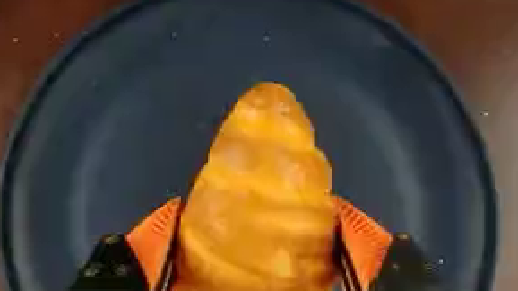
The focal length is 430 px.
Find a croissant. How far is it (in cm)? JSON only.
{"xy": [257, 229], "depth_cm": 15.2}
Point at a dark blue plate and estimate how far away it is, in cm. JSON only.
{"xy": [113, 135], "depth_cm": 22.8}
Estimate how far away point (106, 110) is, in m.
0.225
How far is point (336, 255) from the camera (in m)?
0.173
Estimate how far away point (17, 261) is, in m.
0.226
